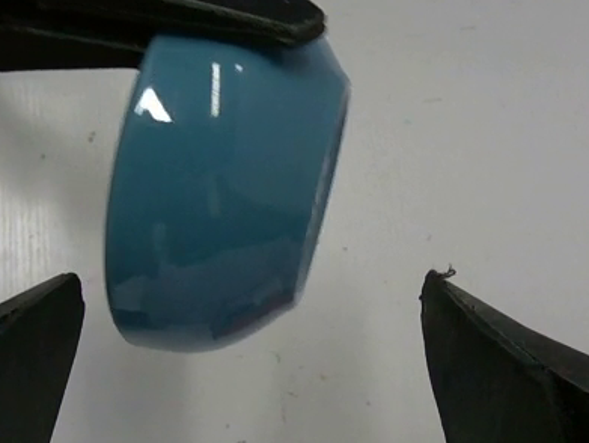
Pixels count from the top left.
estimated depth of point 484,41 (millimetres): 562
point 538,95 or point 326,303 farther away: point 538,95
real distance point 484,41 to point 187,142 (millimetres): 501
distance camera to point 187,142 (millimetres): 128
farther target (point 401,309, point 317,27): point 401,309
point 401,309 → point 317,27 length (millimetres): 381
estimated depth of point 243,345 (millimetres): 458
